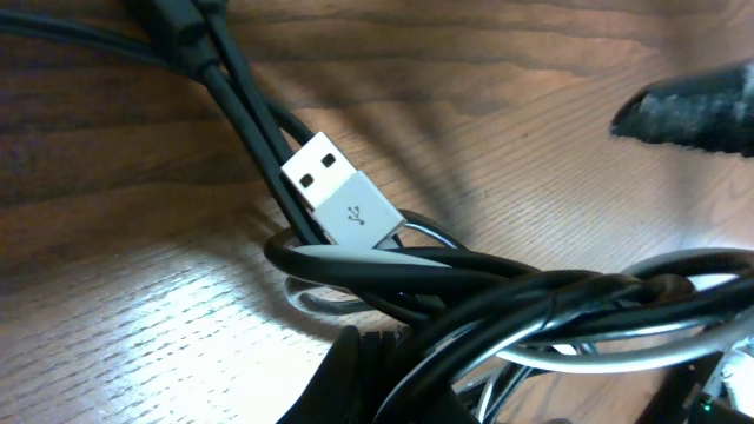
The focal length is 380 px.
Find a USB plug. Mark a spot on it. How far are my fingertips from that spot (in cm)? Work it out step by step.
Where the fingertips would meet: pixel (375, 347), depth: about 9.5 cm
USB plug: pixel (357, 216), depth: about 9.8 cm
Ahead = object depth - fingertip depth = 9.8 - 9.5 = 0.3 cm
Right of the fingertips: about -0.5 cm
Down from the fingertips: about -3.3 cm
Distance = sqrt(ahead^2 + right^2 + down^2) = sqrt(0.3^2 + (-0.5)^2 + (-3.3)^2) = 3.4 cm
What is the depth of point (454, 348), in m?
0.071
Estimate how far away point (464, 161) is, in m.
0.168
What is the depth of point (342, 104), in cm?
12.7
